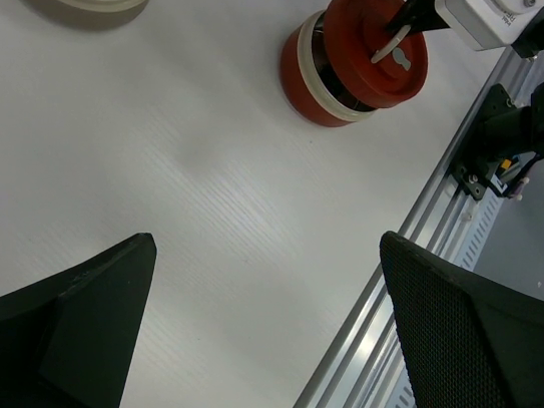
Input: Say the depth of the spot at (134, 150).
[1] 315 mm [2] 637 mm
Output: [1] 315 mm
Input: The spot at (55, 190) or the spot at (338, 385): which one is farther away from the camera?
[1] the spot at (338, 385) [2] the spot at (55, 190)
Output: [1] the spot at (338, 385)
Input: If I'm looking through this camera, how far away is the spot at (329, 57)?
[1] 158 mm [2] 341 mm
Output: [2] 341 mm
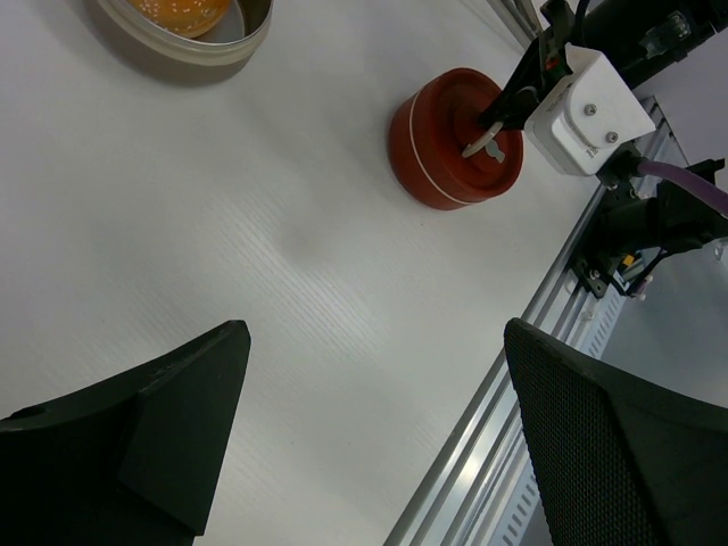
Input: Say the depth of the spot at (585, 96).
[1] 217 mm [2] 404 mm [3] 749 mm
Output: [1] 217 mm
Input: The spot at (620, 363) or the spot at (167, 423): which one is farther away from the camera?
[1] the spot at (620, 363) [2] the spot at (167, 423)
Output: [1] the spot at (620, 363)
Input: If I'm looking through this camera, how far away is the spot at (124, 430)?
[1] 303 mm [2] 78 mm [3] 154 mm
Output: [2] 78 mm
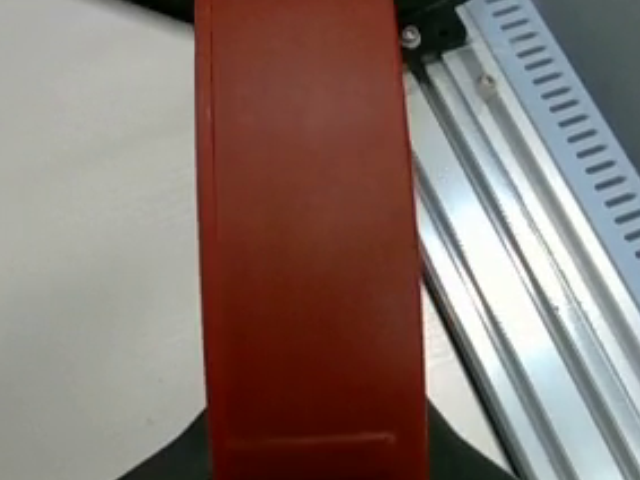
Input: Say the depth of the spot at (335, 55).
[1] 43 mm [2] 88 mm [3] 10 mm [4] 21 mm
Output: [2] 88 mm
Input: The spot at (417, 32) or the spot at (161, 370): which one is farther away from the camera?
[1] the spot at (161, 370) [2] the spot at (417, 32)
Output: [2] the spot at (417, 32)
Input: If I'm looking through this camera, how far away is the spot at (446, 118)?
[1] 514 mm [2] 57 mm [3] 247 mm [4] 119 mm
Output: [1] 514 mm
